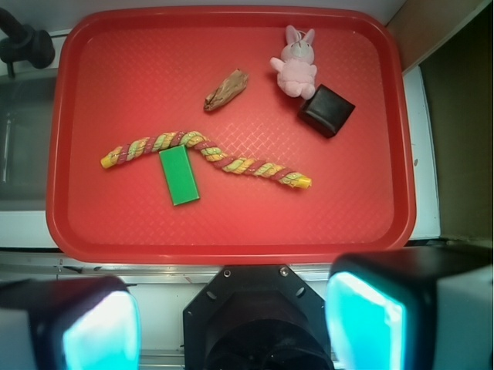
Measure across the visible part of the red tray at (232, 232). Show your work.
Actual size ≈ 40.4 cm
Edges: (52, 135), (408, 135)
Size in pixels = 408 - 52 = 356 px
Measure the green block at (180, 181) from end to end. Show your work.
Actual size ≈ 6.0 cm
Edges: (171, 148), (187, 202)
Size in pixels = sqrt((187 - 171)^2 + (202 - 148)^2) = 56 px
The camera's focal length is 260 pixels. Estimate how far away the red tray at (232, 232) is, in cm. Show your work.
Depth = focal length * actual size / size in pixels = 260 * 40.4 / 356 = 29.5 cm
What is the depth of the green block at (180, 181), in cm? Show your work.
Depth = focal length * actual size / size in pixels = 260 * 6.0 / 56 = 27.9 cm
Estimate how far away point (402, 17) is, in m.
0.286
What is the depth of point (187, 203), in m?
0.278
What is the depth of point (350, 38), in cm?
30.6
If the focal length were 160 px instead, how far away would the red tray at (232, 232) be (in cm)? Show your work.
Depth = focal length * actual size / size in pixels = 160 * 40.4 / 356 = 18.2 cm
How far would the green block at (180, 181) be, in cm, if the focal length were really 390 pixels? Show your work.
Depth = focal length * actual size / size in pixels = 390 * 6.0 / 56 = 41.8 cm
